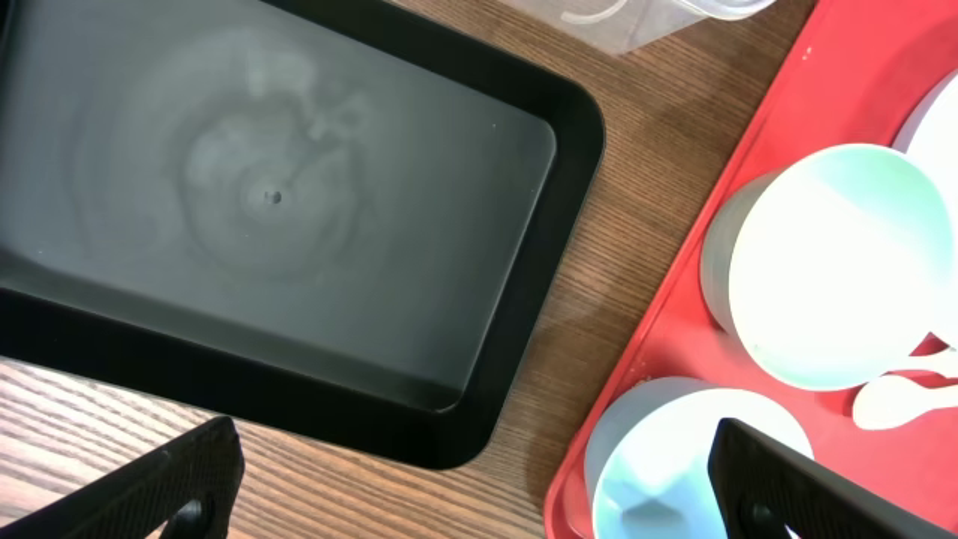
Should someone push the white cup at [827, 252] rightward, as the camera sees it, to bring it within the gripper's reach?
[A] yes [B] no
-> B
Would the white cup be in the half of this photo touching the neighbouring image if the neighbour went on the right?
[A] yes [B] no
-> A
